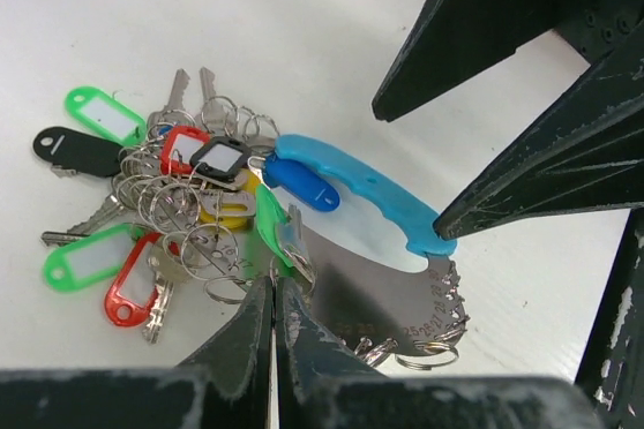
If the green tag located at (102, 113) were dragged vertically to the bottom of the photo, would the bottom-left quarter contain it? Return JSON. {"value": "yes"}
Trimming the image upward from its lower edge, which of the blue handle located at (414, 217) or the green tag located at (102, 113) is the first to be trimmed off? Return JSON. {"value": "the blue handle"}
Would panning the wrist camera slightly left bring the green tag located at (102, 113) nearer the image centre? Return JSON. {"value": "yes"}
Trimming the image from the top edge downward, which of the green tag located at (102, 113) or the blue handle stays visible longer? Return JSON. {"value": "the blue handle"}
